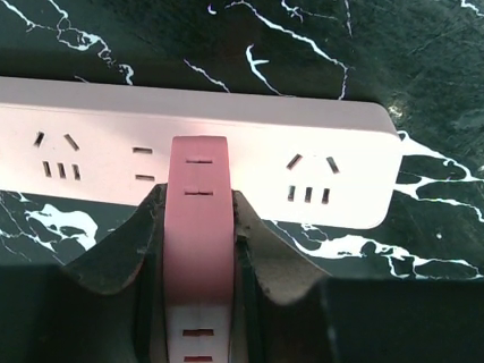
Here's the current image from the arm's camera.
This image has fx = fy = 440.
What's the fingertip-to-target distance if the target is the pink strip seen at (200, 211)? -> I'd put it at 44 millimetres.
